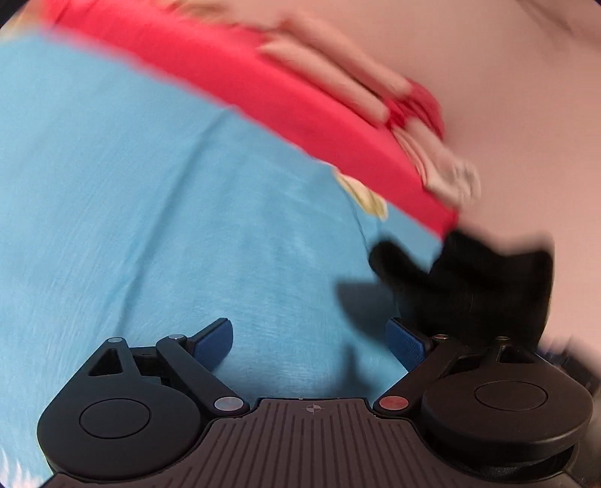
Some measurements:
Input: Tell me which of point [416, 74] and the blue sheet at [150, 187] sits nearer to the lens.
Output: The blue sheet at [150, 187] is closer to the camera.
Input: Between point [257, 103] and point [356, 119], which is nearer the lens?
Output: Point [257, 103] is nearer.
Input: How do point [408, 188] and point [287, 179] compare, which is closer to the camera?
Output: Closer: point [287, 179]
Input: Report the depth value at point [107, 329]. Report lengths in cm.
Output: Point [107, 329] sits about 11.3cm away.
